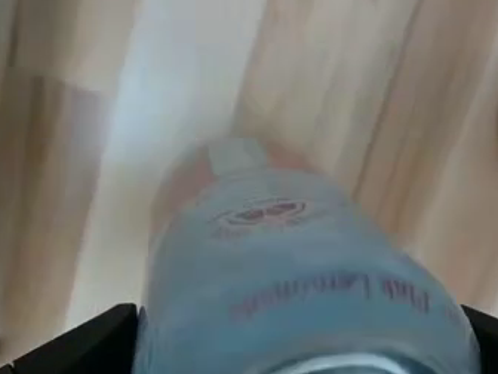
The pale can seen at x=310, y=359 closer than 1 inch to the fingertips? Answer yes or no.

no

